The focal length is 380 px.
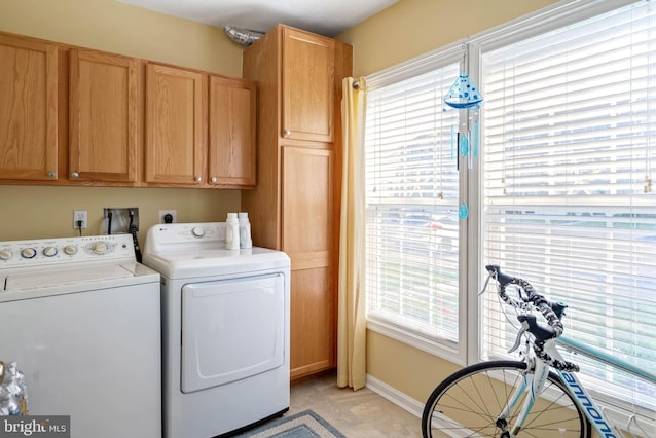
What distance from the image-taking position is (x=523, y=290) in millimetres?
1505

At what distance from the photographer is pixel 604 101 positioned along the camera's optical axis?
60.5 inches

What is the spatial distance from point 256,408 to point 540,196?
1.90 m

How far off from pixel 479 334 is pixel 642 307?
2.39ft

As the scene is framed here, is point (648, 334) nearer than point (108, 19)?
Yes

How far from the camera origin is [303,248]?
2.61 metres

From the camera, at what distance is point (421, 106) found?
232cm

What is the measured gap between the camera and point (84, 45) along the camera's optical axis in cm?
238

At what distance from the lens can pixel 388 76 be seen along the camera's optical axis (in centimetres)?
250

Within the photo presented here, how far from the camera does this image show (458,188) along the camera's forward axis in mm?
2098

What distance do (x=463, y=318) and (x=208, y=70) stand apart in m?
2.45

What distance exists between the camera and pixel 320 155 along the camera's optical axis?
269cm

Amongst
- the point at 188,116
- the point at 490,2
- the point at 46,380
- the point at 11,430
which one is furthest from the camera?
the point at 188,116

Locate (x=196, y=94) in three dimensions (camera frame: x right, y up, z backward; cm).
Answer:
(-85, 81, -246)

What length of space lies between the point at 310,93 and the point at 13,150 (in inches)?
67.3

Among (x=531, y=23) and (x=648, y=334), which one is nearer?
(x=648, y=334)

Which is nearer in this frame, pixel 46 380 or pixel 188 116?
pixel 46 380

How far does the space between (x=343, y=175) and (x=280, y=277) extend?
0.85 metres

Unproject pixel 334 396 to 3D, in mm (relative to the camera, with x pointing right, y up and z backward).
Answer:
(45, -1201, -2564)

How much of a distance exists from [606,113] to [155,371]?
7.75 ft

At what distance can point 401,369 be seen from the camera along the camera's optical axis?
96.9 inches

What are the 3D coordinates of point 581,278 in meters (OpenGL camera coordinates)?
(1.08, -0.25, -1.61)

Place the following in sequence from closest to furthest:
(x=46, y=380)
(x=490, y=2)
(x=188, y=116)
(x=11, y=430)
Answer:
(x=11, y=430) → (x=46, y=380) → (x=490, y=2) → (x=188, y=116)
